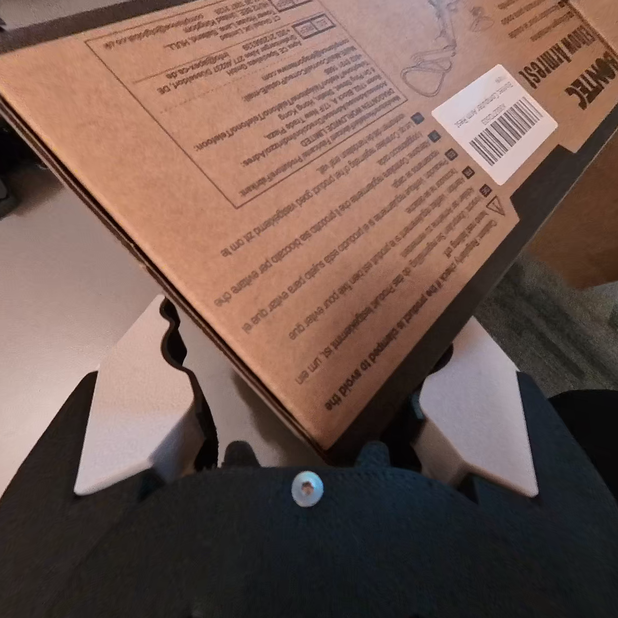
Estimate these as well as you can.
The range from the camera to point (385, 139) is 87mm.
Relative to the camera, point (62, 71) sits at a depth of 66mm.
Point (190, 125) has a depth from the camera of 72mm.
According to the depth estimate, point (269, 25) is 86mm from the camera.
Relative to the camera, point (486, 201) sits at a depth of 92mm.
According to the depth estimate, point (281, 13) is 88mm from the camera.
